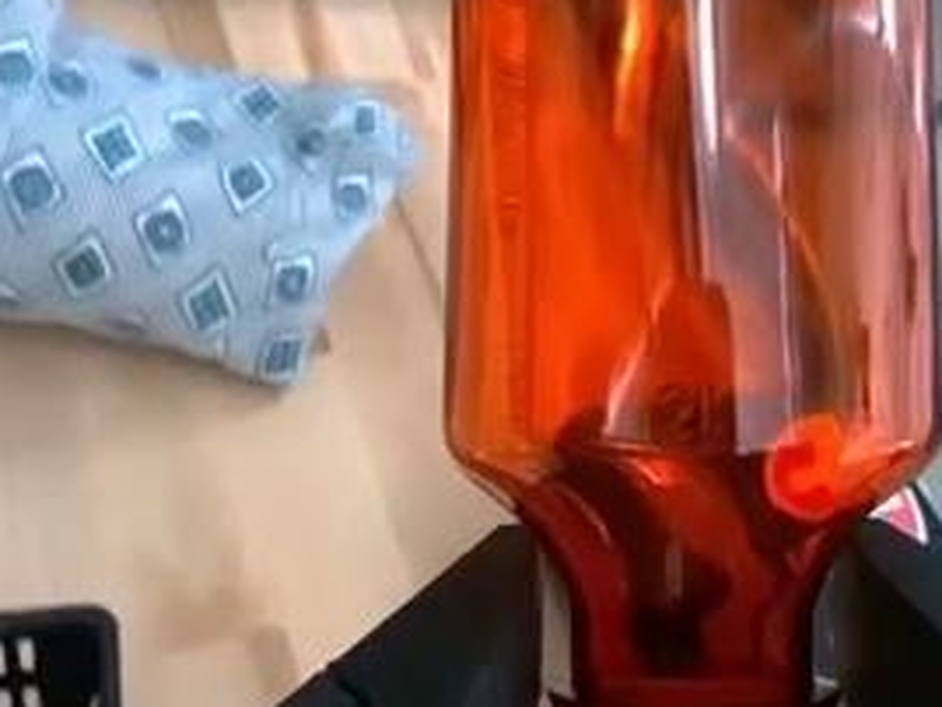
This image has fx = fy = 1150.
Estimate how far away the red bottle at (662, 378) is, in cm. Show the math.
Real span ≈ 4.3 cm
Edges: (446, 378), (940, 378)
Apparent span = 940 - 446 = 494 px
Distance from the camera = focal length × real span / apparent span = 1150 × 4.3 / 494 = 10.0 cm
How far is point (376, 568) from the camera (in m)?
0.380
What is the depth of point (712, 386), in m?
0.091
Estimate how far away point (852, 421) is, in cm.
9.3
